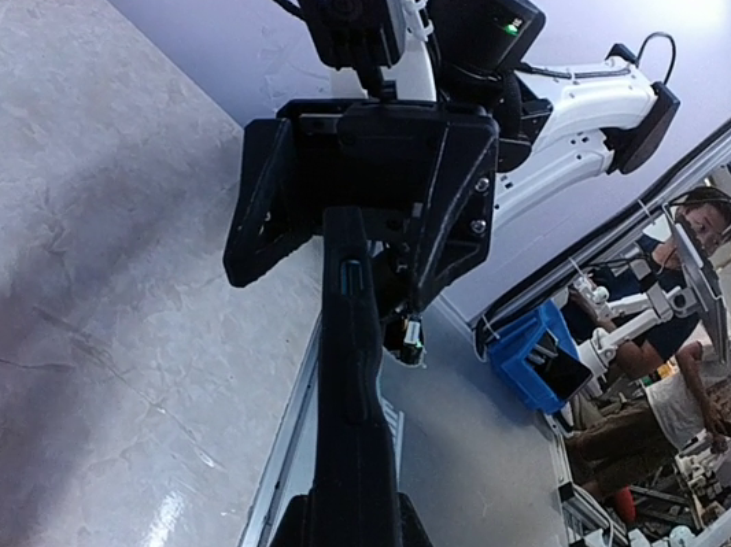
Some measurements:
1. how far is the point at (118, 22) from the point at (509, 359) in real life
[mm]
Roughly 761 millimetres
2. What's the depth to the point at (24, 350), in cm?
Roughly 22.2 centimetres
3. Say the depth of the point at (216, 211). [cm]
Roughly 45.4 centimetres
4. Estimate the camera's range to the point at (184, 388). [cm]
Roughly 30.1 centimetres
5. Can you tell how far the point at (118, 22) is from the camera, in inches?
Roughly 20.8 inches
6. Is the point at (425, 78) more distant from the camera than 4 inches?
Yes
